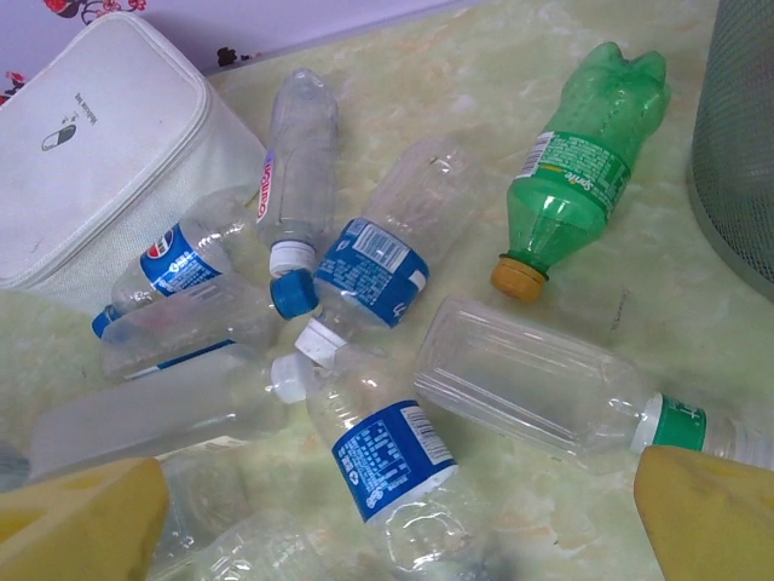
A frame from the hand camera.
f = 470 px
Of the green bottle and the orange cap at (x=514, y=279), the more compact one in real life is the orange cap.
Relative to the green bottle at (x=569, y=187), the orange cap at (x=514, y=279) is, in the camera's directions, 2.7 cm to the left, 5.1 cm down and 1.3 cm forward.
